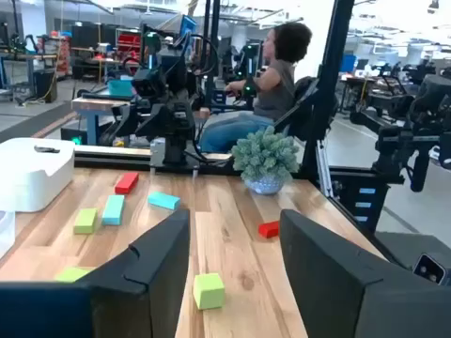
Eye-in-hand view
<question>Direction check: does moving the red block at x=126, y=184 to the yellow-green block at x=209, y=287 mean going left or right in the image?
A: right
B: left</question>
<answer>A</answer>
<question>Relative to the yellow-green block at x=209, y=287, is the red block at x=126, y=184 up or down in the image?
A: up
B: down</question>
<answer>A</answer>
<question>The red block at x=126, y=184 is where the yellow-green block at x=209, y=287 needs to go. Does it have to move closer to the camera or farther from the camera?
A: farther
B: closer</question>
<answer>A</answer>
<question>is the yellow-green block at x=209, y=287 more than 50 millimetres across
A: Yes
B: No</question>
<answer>B</answer>
